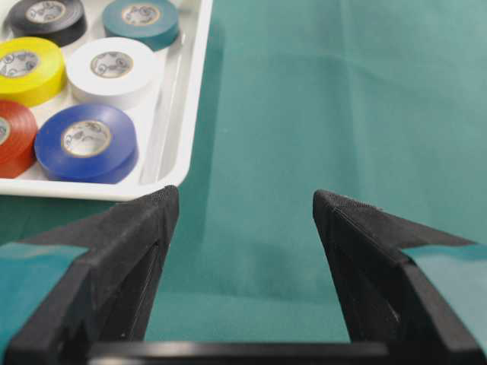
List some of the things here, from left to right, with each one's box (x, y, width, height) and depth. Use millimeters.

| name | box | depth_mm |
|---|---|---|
| white plastic tray | [0, 0, 213, 201] | 408 |
| yellow tape roll | [0, 37, 66, 69] | 409 |
| red tape roll | [0, 100, 37, 78] | 370 |
| black tape roll | [8, 0, 79, 47] | 457 |
| blue tape roll | [34, 104, 104, 79] | 379 |
| white tape roll | [67, 37, 91, 73] | 421 |
| blue tape roll | [103, 0, 76, 51] | 464 |

